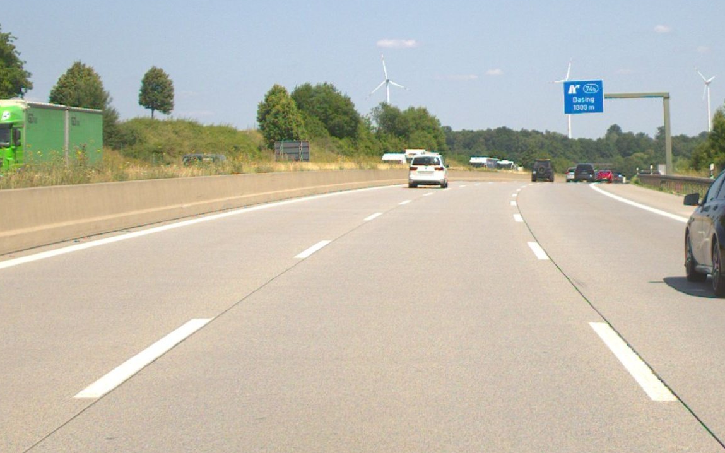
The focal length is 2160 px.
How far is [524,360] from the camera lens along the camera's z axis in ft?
51.7

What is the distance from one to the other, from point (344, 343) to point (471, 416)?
4641mm

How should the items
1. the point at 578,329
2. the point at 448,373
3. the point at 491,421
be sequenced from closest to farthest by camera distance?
the point at 491,421
the point at 448,373
the point at 578,329

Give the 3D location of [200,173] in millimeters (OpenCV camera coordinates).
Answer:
(-3887, -1272, 52263)

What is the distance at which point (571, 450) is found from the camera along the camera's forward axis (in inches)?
436

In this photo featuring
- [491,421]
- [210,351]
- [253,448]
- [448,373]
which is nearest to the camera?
[253,448]

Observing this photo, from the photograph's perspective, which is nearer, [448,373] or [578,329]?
[448,373]

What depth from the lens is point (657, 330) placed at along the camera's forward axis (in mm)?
18231

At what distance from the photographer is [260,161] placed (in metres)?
63.8

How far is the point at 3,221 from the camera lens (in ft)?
99.4

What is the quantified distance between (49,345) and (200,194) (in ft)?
109

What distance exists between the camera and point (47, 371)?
577 inches

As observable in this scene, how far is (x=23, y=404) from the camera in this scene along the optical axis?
12870 millimetres

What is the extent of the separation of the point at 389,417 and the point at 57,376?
117 inches

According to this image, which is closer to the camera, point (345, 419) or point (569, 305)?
point (345, 419)

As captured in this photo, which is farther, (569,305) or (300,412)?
(569,305)

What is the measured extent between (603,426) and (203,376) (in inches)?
133

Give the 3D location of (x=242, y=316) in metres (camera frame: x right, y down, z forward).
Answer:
(-1.07, 0.80, 19.42)

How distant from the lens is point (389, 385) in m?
14.1

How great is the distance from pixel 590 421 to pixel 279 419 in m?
1.77

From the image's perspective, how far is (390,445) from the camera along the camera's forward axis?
11199 mm

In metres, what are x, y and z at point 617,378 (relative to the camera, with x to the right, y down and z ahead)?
(1.70, 1.01, 14.38)

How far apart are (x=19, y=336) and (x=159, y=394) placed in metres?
4.02
